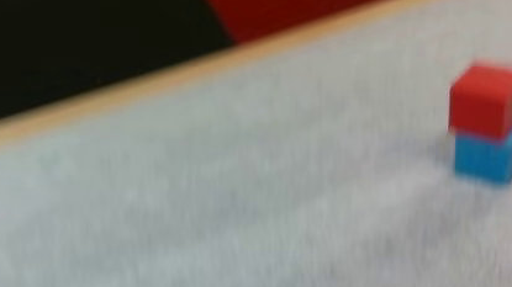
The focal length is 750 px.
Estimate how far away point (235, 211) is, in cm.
57.5
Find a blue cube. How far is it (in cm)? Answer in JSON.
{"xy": [495, 161], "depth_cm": 53.7}
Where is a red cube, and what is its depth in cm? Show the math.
Location: (490, 94)
Edge pixels: (482, 136), (493, 66)
Span in the image = √((493 - 482)² + (136 - 66)²) = 71 px
Actual span ≈ 5.0 cm
Depth = focal length · actual span / span in the image = 750 · 5.0 / 71 = 52.8 cm
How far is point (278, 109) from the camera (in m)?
0.69
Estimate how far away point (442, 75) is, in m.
0.68
